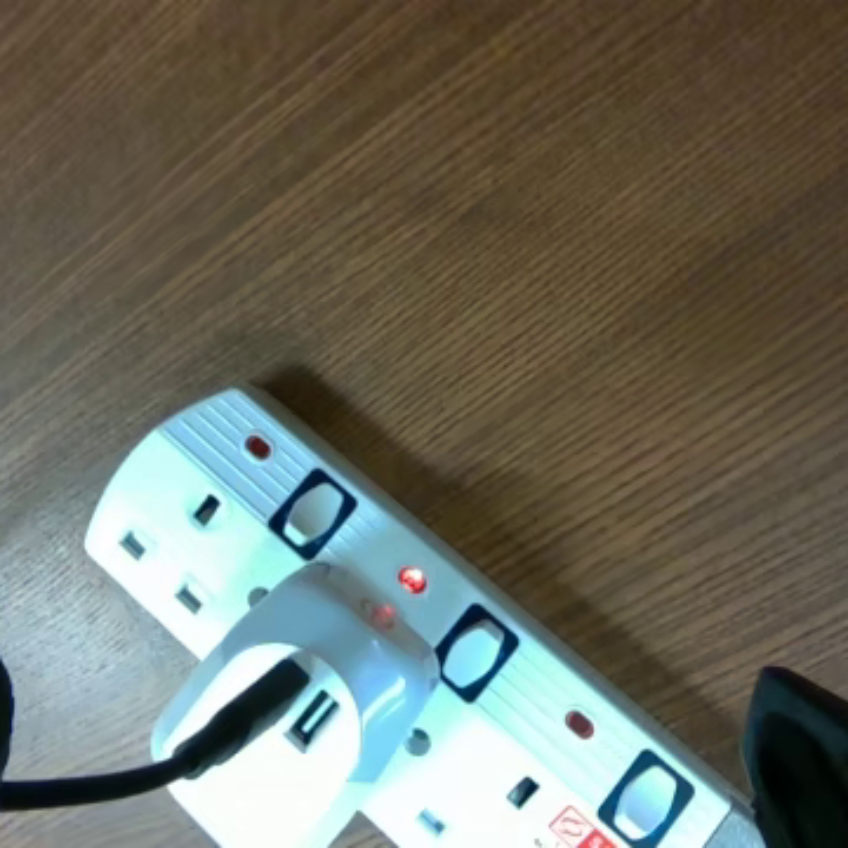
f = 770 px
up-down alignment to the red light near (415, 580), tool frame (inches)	down: 1.9
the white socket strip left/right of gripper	right
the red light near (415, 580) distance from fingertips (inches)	4.1
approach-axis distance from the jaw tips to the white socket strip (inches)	2.5
